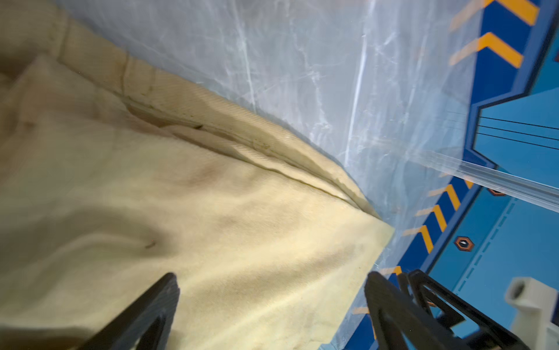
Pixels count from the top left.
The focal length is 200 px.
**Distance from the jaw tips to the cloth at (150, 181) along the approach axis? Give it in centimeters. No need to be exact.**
approx. 3 centimeters

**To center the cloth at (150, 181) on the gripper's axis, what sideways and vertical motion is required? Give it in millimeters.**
left by 68 millimeters / up by 35 millimeters

